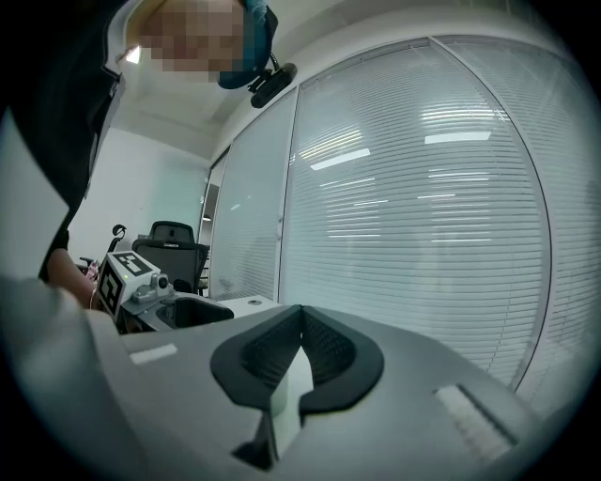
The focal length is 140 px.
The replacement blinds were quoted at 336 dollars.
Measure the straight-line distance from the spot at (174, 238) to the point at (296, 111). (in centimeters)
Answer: 123.0 centimeters
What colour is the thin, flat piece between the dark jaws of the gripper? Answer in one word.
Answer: White
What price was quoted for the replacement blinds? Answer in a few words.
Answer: 336 dollars
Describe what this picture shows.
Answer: A fisheye view over a grey gripper with dark jaws shows an office with a glass wall with blinds, a black chair and a person whose face is blurred out.
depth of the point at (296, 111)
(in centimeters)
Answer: 82.1 centimeters
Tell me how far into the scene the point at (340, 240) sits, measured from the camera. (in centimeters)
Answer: 54.3 centimeters
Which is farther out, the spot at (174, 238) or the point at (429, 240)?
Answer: the spot at (174, 238)
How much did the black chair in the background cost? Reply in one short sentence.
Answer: The photo can't tell me what the chair cost.
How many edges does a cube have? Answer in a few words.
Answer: Twelve edges
